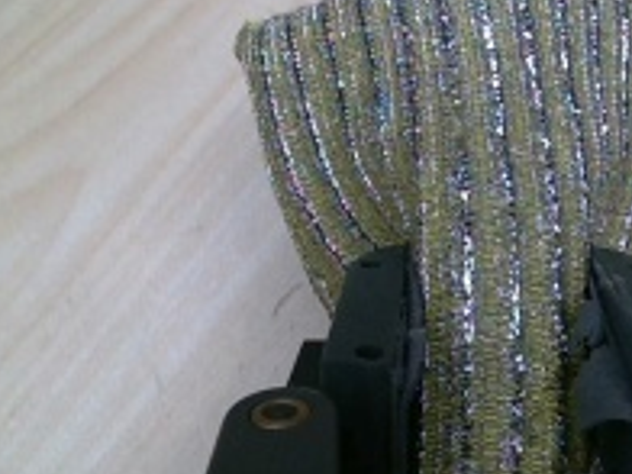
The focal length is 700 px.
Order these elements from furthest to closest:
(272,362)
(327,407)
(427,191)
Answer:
(272,362) → (427,191) → (327,407)

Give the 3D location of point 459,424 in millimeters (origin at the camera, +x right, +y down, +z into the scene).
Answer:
(19, 24, 88)

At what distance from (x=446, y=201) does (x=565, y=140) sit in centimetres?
2.1

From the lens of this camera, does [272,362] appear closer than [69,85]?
Yes

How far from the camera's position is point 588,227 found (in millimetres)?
97

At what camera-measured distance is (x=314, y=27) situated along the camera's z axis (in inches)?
4.61

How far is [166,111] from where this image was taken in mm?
178

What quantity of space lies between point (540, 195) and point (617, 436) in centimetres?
3.6

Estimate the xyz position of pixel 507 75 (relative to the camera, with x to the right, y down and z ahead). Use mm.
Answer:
(29, -24, 103)

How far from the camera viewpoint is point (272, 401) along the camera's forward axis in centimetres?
7.4

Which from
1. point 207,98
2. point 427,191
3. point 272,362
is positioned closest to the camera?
point 427,191

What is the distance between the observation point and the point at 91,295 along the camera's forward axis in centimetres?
16.7

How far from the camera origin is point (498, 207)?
95 millimetres

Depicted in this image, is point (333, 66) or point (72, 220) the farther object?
point (72, 220)

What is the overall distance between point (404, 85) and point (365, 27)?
0.041 ft

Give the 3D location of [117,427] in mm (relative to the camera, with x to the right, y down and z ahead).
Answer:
(-41, 41, 157)

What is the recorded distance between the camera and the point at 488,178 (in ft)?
0.32

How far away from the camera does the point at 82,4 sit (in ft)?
0.62

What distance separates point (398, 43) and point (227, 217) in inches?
2.81

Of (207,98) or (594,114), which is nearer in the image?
(594,114)

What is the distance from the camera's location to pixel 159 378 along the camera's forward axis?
15.9cm

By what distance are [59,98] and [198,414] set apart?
85 mm
